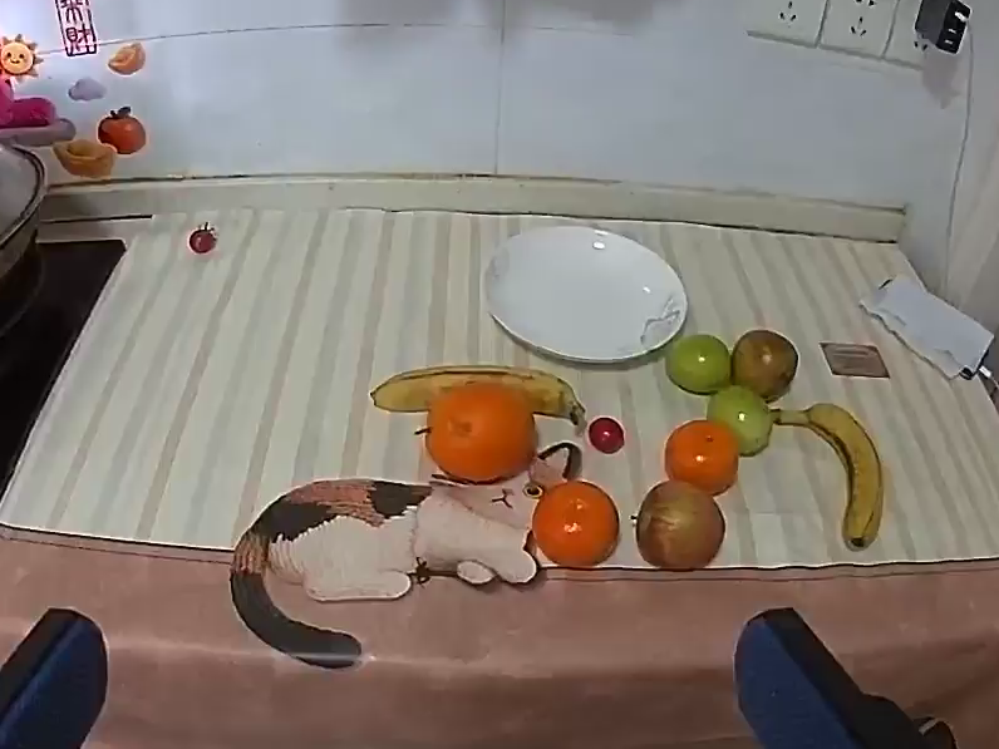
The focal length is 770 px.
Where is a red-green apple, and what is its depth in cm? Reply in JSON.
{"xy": [679, 526], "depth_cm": 53.7}
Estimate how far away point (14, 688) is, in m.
0.086
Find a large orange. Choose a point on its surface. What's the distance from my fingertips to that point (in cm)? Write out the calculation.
Where the fingertips would meet: pixel (416, 590), depth ≈ 13.1 cm
Large orange: pixel (478, 429), depth ≈ 58.8 cm
Forward = object depth - fingertip depth = 58.8 - 13.1 = 45.7 cm
Right of the fingertips ≈ 4.7 cm
Down from the fingertips ≈ -0.4 cm
Straight-line distance = sqrt(forward^2 + right^2 + down^2) = sqrt(45.7^2 + 4.7^2 + (-0.4)^2) = 45.9 cm
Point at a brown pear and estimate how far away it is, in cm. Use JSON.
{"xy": [764, 363], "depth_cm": 65.7}
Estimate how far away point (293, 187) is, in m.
0.900
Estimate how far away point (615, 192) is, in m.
0.881
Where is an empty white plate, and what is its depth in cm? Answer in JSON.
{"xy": [585, 294], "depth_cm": 79.4}
